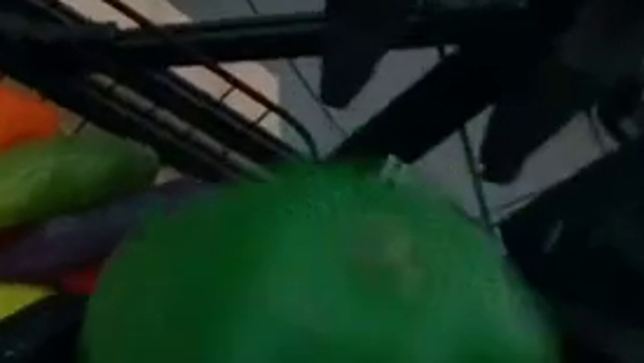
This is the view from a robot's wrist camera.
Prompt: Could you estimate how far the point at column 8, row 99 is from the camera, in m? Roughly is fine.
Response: Approximately 0.34 m.

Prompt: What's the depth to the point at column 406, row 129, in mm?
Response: It's roughly 521 mm from the lens.

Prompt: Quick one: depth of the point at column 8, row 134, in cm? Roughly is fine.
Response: Maybe 33 cm.

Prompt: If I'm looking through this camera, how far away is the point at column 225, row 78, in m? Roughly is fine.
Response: It's 0.60 m away.

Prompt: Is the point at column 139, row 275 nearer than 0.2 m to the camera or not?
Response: yes

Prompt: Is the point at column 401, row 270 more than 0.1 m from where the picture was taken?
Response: no

